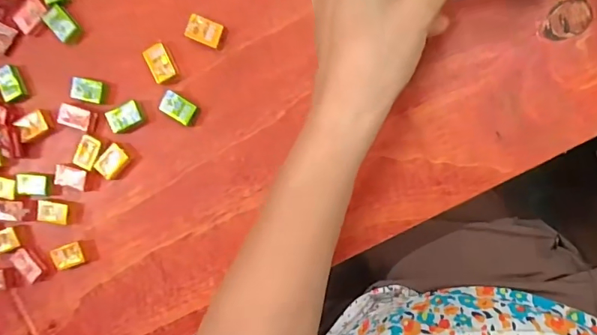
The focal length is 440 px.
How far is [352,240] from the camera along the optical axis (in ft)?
1.025

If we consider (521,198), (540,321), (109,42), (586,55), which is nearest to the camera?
(586,55)

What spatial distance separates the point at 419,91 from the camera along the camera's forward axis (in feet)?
0.965

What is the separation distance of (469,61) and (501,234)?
0.497ft

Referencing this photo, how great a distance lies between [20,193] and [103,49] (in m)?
0.128

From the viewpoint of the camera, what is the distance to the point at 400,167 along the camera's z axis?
0.993ft

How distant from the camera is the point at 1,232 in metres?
0.380

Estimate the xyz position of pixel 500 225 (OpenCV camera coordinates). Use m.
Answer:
(0.173, 0.050, 0.352)

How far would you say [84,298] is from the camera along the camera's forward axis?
1.236ft

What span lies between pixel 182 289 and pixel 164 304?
0.018 metres

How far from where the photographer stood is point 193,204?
34.9 centimetres

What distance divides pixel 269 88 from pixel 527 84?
7.12 inches

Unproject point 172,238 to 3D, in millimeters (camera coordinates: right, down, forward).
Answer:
(-93, 55, 353)

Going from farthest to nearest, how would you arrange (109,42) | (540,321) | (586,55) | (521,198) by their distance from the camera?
(521,198) → (109,42) → (540,321) → (586,55)

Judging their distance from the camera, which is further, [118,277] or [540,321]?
[118,277]

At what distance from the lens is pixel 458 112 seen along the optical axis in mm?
289

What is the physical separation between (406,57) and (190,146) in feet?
0.597

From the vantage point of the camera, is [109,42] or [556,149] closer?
[556,149]

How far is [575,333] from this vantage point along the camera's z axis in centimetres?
29.6

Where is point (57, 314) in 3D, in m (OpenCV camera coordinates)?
(-0.188, 0.118, 0.383)

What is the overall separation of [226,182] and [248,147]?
31mm

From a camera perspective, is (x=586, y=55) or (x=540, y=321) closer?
(x=586, y=55)

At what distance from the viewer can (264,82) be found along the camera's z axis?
332mm
